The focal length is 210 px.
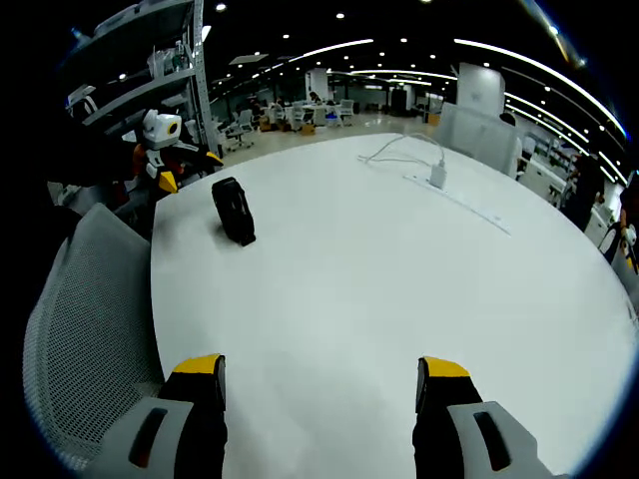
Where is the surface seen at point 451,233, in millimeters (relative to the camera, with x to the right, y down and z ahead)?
(210, -34, 293)

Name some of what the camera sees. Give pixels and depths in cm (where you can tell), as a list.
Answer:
- tape measure (232,210): 28.9 cm
- grey mesh chair (85,330)

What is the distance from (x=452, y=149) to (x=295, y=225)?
1082mm

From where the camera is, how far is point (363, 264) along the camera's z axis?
25.5 centimetres

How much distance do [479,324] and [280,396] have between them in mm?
218

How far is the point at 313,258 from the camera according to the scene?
0.875 ft

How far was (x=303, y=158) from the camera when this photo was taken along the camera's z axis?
0.564 meters

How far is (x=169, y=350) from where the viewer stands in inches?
6.79

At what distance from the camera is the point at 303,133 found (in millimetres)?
3972

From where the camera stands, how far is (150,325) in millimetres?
218

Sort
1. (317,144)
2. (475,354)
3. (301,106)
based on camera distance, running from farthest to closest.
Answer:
(301,106), (317,144), (475,354)

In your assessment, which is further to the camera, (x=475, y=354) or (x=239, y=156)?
(x=239, y=156)

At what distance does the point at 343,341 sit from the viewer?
0.185 metres

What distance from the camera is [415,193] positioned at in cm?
38.8

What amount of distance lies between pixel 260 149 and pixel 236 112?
2.115m

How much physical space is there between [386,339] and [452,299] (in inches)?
3.84

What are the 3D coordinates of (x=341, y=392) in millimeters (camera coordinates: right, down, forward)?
(17, 116, 150)

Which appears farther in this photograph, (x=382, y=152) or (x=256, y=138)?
(x=256, y=138)
